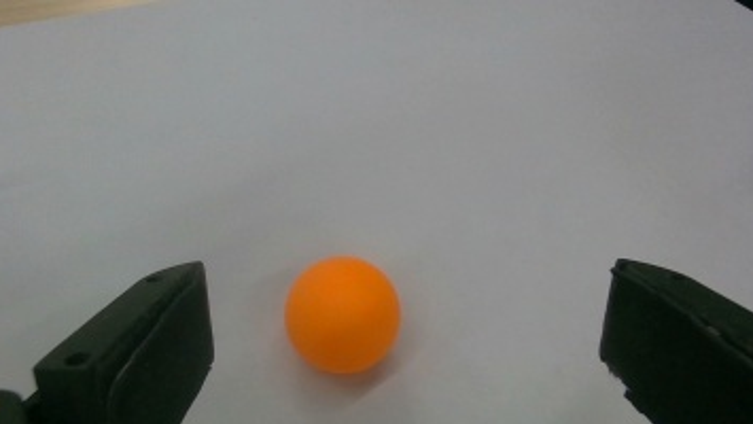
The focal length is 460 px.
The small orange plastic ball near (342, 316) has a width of 38 mm.
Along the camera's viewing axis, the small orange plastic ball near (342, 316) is 146 mm out.
